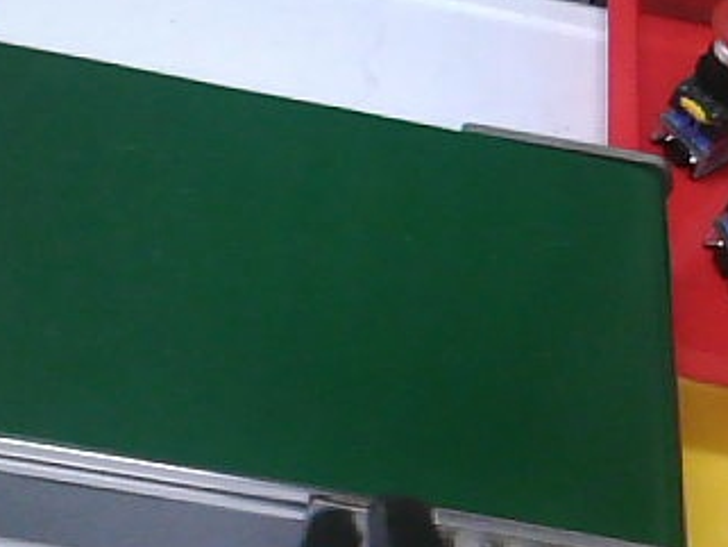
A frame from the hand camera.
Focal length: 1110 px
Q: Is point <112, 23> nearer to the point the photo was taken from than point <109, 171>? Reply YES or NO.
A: NO
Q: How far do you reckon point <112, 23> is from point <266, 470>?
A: 27.1 cm
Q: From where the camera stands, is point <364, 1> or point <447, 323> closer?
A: point <447, 323>
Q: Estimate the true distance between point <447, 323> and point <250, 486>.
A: 8.4 cm
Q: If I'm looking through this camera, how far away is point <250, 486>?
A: 31.3 cm
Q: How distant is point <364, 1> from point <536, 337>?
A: 24.8 cm
